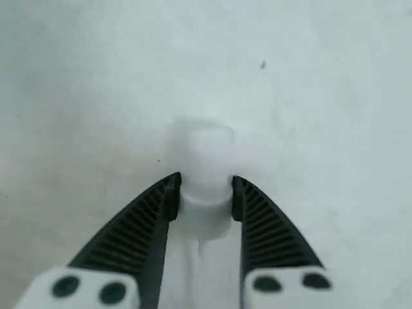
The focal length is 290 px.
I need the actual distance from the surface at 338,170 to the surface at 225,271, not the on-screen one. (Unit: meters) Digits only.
0.078
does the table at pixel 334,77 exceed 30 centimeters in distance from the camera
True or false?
false
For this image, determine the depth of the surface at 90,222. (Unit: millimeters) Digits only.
142
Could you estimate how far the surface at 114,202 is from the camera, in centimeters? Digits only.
13.7
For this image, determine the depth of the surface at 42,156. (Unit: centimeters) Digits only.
12.9
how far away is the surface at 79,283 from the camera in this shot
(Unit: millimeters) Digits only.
73
